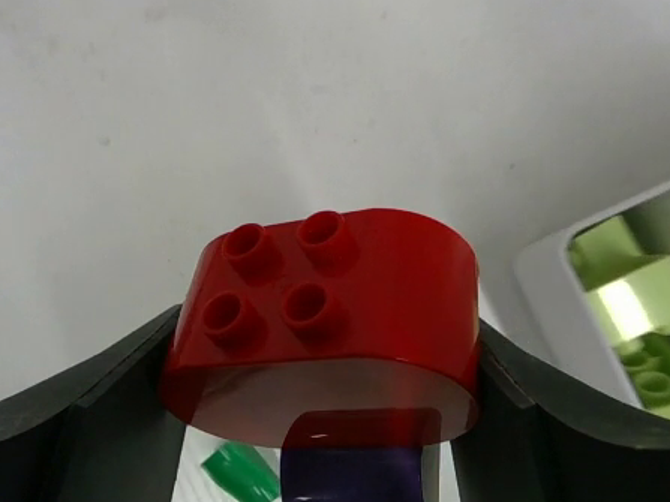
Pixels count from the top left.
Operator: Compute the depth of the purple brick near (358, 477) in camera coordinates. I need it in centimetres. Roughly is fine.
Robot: About 12 cm.
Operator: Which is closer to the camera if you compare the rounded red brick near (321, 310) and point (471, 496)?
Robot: Pretty sure it's the rounded red brick near (321, 310).
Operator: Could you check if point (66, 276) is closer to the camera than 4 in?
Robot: No.
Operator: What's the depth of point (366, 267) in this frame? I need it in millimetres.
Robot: Approximately 102 mm.
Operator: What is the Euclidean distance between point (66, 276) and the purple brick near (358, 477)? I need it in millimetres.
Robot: I'd say 197 mm.
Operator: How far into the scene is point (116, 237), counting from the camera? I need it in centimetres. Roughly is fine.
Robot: Maybe 27 cm.
